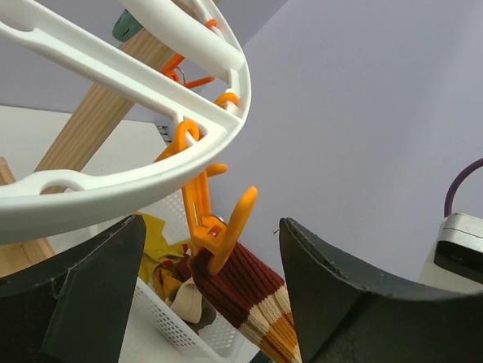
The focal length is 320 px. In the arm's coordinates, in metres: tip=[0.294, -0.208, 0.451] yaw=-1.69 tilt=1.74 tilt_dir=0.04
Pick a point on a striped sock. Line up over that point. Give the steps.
Striped sock: at (247, 292)
Spot straight below the gripper: below the picture
Offset right in the picture ≈ 0.060 m
Offset up in the picture ≈ 0.008 m
Picture right, in the arm's axes = (cos(yaw), sin(yaw)) = (cos(-1.69), sin(-1.69)) = (-0.119, -0.993)
Picture up, in the arm's axes = (-sin(yaw), cos(yaw)) = (0.993, -0.119)
Move = offset right · picture right + offset up · picture up = 0.060 · (-0.119, -0.993) + 0.008 · (0.993, -0.119) = (0.001, -0.061) m
Target = tip + move = (0.294, -0.208) + (0.001, -0.061) = (0.295, -0.269) m
Length of the move = √(0.001² + (-0.061)²) = 0.061 m
Lined up before moving (within 0.02 m)? 0.061 ≥ 0.02, so no
